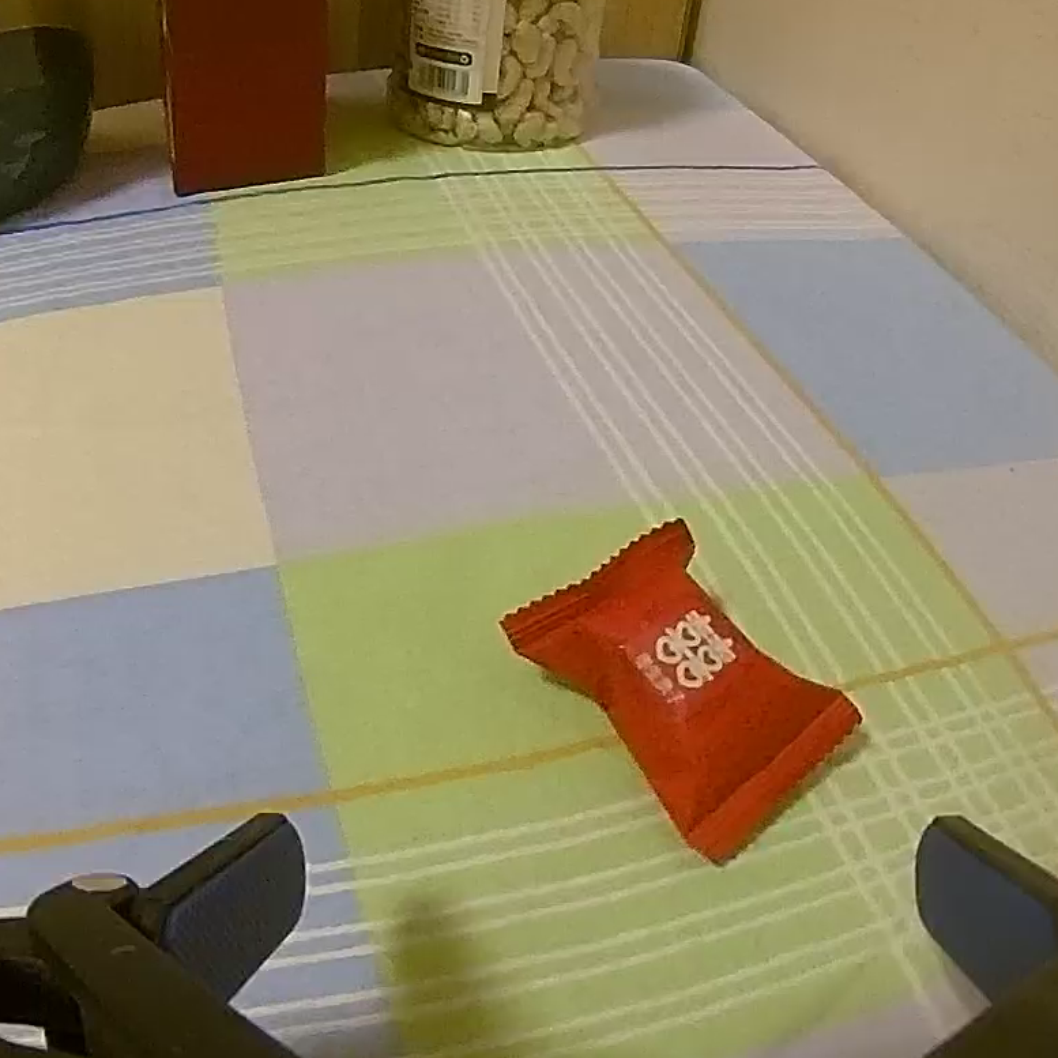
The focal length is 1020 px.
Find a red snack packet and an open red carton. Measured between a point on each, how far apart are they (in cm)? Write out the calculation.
Red snack packet: pixel (688, 707), depth ≈ 20.8 cm
Open red carton: pixel (248, 26), depth ≈ 33.6 cm
Offset in the image plane ≈ 28.7 cm
Depth offset = 33.6 − 20.8 = 12.8 cm
Total distance = √(offset in the image plane² + depth offset²) = √(28.7² + 12.8²) = 31.4 cm
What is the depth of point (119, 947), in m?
0.08
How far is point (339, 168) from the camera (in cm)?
40.7
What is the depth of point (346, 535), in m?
0.26
